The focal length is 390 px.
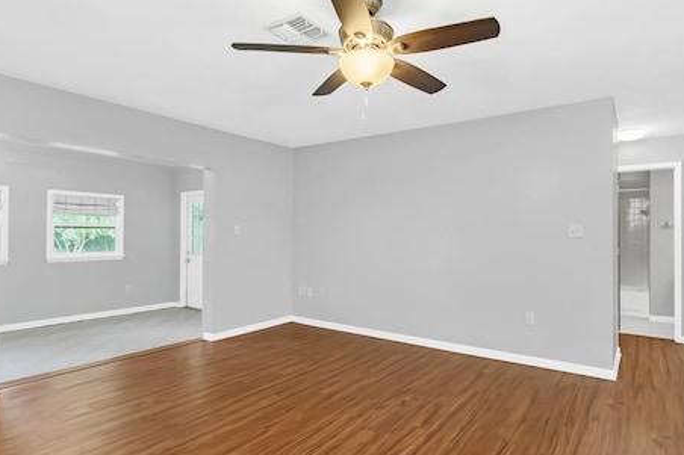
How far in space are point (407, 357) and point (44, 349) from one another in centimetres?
410

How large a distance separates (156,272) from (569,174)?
660 centimetres

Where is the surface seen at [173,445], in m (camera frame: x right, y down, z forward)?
(-1.05, 1.38, 2.51)

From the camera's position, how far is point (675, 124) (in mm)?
4122

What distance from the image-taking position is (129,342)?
4.94 metres

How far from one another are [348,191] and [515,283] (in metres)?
2.49

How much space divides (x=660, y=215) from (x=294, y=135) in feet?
17.4

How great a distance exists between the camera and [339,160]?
551 centimetres

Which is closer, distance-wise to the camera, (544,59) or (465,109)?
(544,59)

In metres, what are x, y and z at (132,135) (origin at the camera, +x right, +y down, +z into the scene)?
(-2.14, -0.95, 4.19)

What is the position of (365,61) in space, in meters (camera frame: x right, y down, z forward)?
(0.13, -0.84, 1.98)

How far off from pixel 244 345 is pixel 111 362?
4.34ft

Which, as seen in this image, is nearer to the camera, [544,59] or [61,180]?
[544,59]

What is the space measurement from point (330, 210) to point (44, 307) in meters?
4.27

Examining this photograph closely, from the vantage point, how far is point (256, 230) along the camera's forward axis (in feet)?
18.0

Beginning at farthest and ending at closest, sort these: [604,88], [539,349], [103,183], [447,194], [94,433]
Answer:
1. [103,183]
2. [447,194]
3. [539,349]
4. [604,88]
5. [94,433]

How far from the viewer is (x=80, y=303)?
6.15m

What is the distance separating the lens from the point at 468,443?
7.97 feet

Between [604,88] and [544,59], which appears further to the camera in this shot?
[604,88]

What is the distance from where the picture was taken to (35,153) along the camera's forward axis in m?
5.82

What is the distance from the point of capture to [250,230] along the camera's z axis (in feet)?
17.7

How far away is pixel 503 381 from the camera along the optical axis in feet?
11.2

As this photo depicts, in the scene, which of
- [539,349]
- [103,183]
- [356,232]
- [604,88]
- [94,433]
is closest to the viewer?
[94,433]
